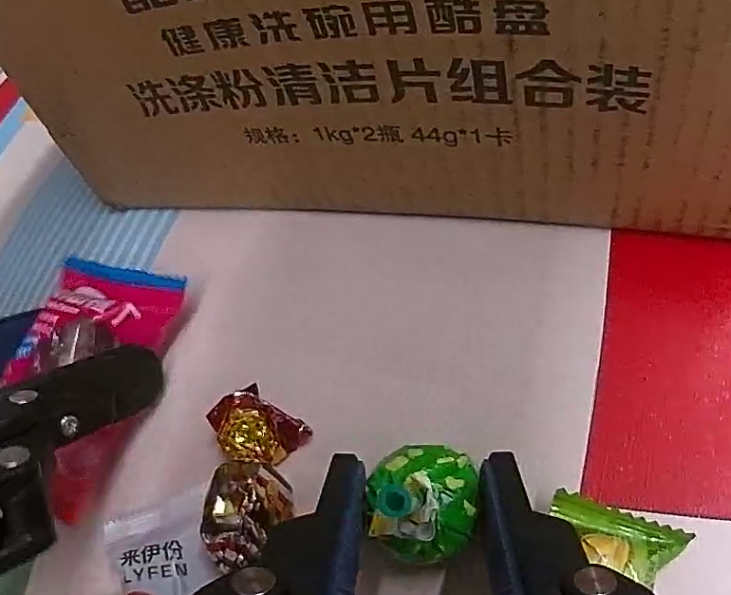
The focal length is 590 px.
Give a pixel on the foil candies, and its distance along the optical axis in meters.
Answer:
(248, 468), 0.125 meters

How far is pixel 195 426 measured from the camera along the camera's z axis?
15.3 cm

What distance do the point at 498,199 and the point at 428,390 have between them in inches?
2.15

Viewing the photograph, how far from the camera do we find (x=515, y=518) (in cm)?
8.9

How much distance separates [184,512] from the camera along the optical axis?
13.4 cm

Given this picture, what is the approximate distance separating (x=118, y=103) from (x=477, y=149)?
0.339ft

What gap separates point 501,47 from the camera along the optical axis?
0.110 meters

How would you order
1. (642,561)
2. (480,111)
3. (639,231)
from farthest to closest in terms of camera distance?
(639,231), (480,111), (642,561)

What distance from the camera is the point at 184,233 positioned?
0.641 ft

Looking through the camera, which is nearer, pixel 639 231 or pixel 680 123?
pixel 680 123

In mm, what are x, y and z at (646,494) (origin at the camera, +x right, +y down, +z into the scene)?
(61, 44, 113)

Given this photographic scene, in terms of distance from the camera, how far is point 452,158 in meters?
0.144

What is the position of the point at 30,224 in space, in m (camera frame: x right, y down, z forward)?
(-0.150, -0.033, 0.230)

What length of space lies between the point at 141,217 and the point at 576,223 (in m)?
0.152

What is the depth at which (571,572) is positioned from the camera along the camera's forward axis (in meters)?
0.074

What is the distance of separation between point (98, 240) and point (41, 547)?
0.470 ft

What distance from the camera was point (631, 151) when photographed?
123 millimetres

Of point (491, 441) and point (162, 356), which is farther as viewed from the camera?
point (162, 356)
